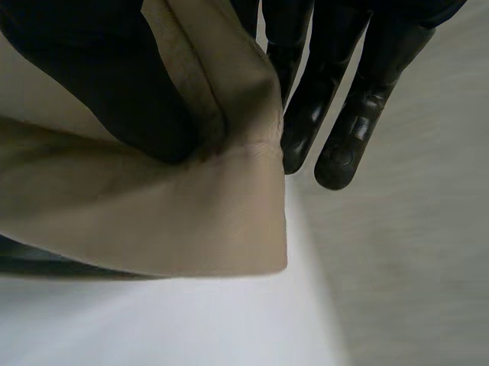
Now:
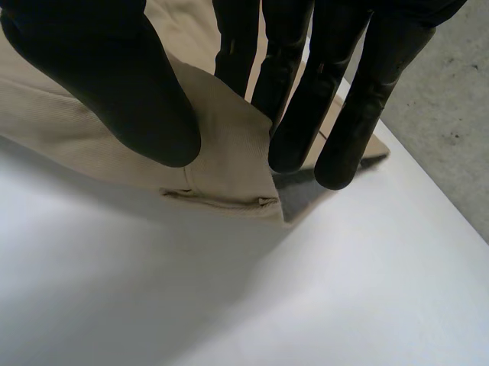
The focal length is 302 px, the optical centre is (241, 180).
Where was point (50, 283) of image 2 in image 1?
out of view
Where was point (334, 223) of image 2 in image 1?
[180, 292]
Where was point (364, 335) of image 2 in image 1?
out of view
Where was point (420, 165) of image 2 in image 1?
[296, 201]
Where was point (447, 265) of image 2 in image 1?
[272, 309]
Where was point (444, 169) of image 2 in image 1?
[311, 211]
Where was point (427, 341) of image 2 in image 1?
out of view
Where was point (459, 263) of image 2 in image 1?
[284, 304]
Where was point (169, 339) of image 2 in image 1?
out of view
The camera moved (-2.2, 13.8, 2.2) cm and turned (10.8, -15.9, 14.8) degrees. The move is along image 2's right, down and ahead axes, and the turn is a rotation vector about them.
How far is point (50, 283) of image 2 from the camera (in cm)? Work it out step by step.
Same point in image 1: out of view, so can't triangulate
Depth by eye ≈ 12.9 cm
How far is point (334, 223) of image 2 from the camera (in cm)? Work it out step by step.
Same point in image 1: (180, 292)
Lens distortion: small
With the camera's turn undone = (180, 292) rotated by (-10.8, 15.9, -14.8) degrees = (304, 364)
Shift in y = 364 - 223 = 141 px
Pixels from centre = 364 - 180 = 184 px
Depth = (focal length * move down - pixels from centre * move ahead) / shift = (302 * 13.8 - 184 * 2.2) / 141 = (4167.6 - 404.8) / 141 = 3762.8 / 141 = 26.7 cm
